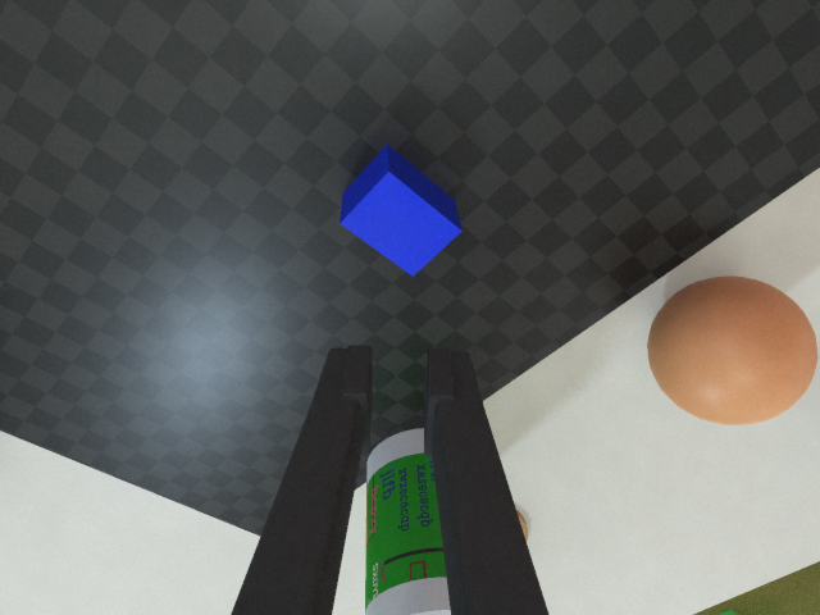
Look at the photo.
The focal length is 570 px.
The side of the gripper that the ball is on is the right.
For the fingertips to be even with the block, the arm must advance 5.7 centimetres.
Depth-wise, along the approach, the ball lies in front of the fingers by 3.8 centimetres.
Lining my fingers up with the point at [197, 77] takes a sideways move of 6.3 centimetres left.
Counting only the direction the gripper points, the bottle is ahead of the jaw tips by 2.6 centimetres.
